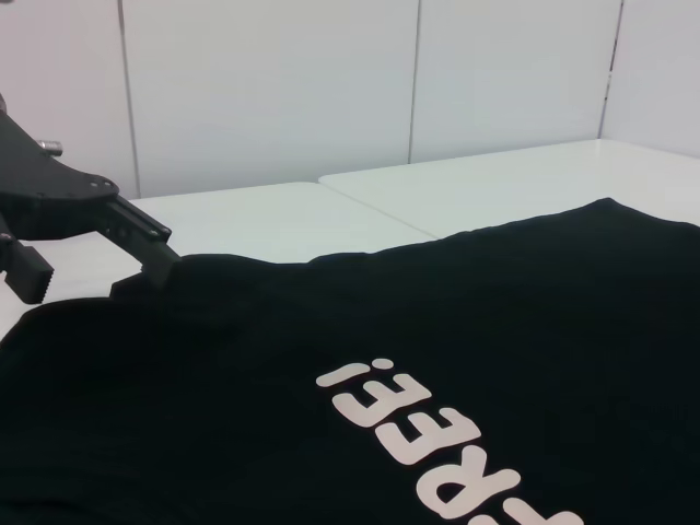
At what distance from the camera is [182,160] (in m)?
0.87

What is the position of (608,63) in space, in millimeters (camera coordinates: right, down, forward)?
(435, -346, 1156)

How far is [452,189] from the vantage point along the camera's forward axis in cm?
87.3

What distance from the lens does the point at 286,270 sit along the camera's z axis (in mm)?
571

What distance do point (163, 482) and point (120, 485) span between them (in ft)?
0.07

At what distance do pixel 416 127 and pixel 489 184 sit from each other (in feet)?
0.57

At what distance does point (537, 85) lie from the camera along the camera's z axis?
110.1cm

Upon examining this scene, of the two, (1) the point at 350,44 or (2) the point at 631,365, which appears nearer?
(2) the point at 631,365

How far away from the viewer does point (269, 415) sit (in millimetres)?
374

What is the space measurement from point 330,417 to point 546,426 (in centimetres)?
12.1

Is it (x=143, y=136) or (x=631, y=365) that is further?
(x=143, y=136)

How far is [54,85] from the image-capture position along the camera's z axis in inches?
30.05

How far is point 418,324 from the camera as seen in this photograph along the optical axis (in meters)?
0.49

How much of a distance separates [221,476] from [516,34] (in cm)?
90.8

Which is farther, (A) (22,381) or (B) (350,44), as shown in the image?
(B) (350,44)

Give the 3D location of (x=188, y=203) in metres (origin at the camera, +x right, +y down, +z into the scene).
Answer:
(-0.202, -0.072, 0.797)

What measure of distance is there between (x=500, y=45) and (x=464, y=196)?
1.071ft

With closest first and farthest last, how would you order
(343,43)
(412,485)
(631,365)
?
(412,485) < (631,365) < (343,43)

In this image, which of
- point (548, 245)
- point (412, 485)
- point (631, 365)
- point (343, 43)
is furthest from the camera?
point (343, 43)

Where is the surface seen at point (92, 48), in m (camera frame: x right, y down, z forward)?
(-0.303, -0.247, 0.766)

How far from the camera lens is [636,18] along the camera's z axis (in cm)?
110.8

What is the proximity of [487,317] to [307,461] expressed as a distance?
0.708ft

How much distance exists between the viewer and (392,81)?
3.172 ft
